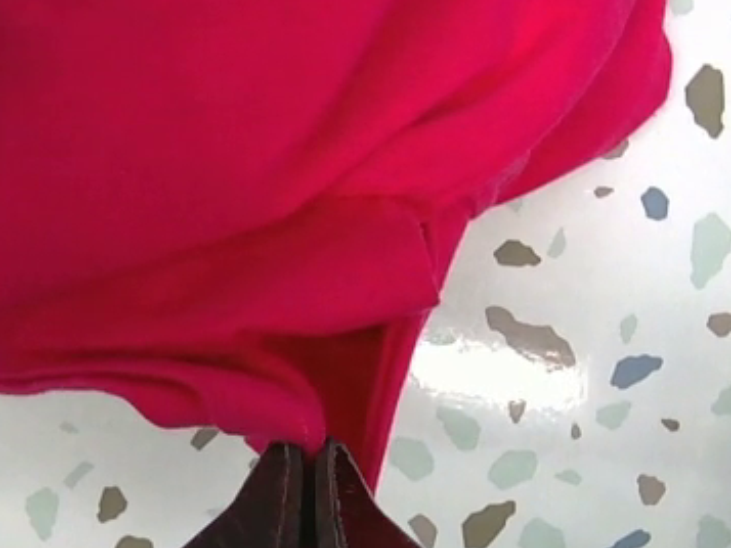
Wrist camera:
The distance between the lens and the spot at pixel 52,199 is 15.5 centimeters.
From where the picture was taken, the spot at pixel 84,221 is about 15.6 centimeters away.
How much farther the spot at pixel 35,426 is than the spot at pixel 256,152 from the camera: 7.8 centimeters.
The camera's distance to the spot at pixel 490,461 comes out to 24.6 centimeters.
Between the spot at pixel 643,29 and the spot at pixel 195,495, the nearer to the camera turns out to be the spot at pixel 643,29.
